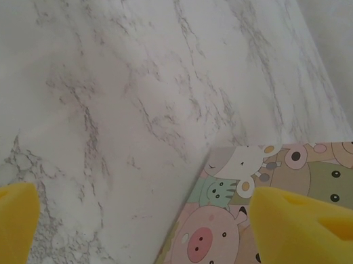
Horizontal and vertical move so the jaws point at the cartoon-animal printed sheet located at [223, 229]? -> 64 mm right / 110 mm down
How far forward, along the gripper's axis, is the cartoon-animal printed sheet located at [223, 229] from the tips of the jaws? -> 71 mm
